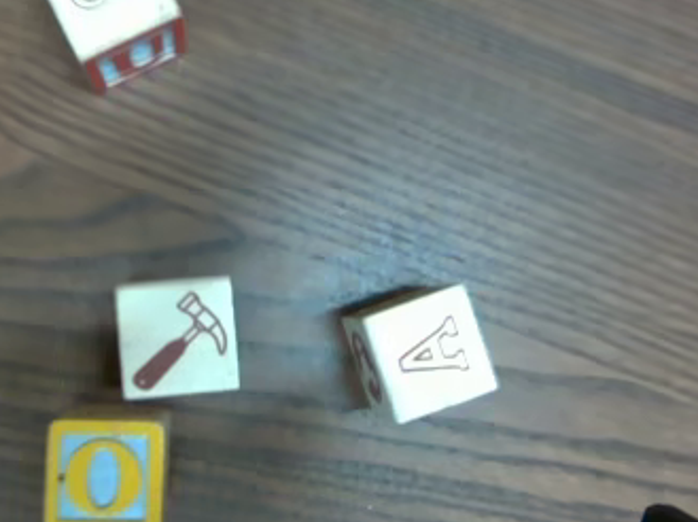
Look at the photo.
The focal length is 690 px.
The hammer cube seen at (175,312) measures 29 mm across.
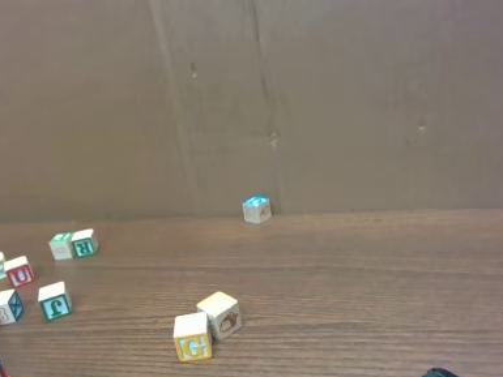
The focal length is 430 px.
The cube seen at (194,343) measures 31 mm across.
